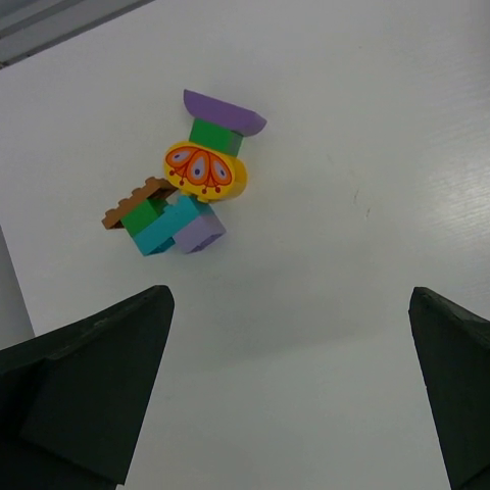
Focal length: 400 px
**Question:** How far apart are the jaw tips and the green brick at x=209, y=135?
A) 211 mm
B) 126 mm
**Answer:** A) 211 mm

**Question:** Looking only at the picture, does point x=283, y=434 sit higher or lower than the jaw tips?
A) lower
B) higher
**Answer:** A) lower

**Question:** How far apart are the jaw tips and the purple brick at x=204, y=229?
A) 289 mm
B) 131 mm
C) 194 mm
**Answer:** C) 194 mm

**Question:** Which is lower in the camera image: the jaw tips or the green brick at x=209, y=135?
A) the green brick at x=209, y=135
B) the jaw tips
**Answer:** B) the jaw tips

